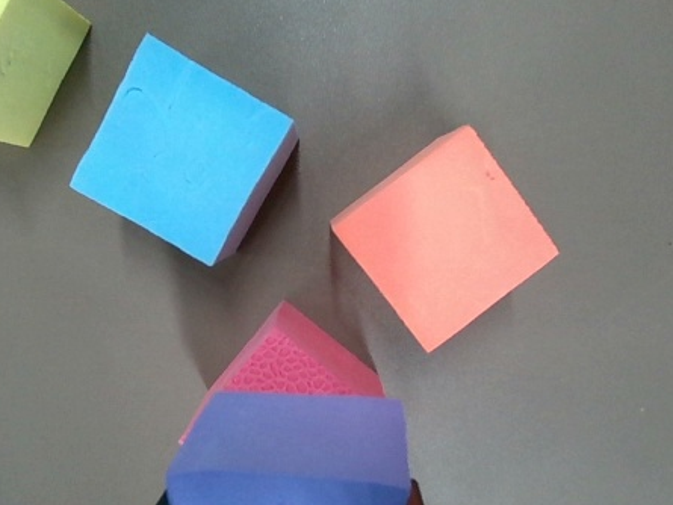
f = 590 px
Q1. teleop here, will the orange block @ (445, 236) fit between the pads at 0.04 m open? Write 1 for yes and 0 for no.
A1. 0

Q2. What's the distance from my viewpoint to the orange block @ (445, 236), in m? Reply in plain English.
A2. The distance between the lens and the orange block @ (445, 236) is 0.214 m.

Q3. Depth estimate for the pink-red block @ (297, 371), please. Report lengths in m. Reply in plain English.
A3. Relative to the camera, the pink-red block @ (297, 371) sits at a depth of 0.221 m.

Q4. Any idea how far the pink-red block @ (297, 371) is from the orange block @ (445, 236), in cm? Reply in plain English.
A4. Measured in 3D, the distance from the pink-red block @ (297, 371) to the orange block @ (445, 236) is 7.4 cm.

